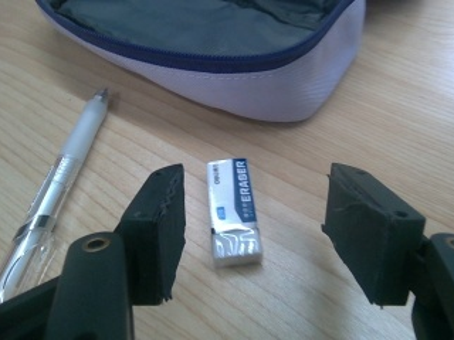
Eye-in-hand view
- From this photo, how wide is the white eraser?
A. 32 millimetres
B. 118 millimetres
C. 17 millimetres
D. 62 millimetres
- C
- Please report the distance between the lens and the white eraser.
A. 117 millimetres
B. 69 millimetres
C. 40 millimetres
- A
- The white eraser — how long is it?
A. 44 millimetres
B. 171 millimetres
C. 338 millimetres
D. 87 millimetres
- A
